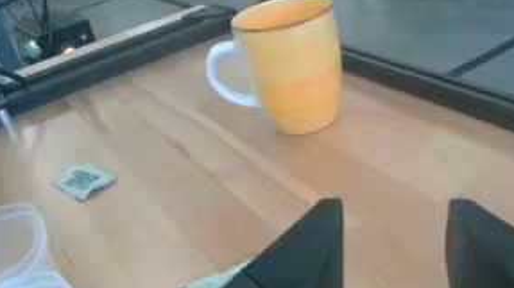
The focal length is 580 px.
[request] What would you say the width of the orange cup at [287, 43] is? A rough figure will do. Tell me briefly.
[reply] Probably around 12cm.
